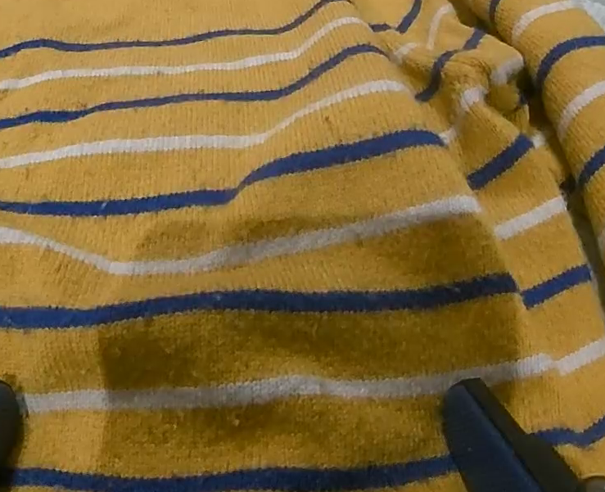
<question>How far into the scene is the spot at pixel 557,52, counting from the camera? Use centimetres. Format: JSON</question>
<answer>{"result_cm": 14.9}</answer>
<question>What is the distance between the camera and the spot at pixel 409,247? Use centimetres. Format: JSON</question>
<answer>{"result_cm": 11.5}</answer>
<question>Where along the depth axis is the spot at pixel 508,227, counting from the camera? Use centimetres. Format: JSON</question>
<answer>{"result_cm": 12.9}</answer>
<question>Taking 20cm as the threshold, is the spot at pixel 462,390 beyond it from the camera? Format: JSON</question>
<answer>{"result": false}</answer>
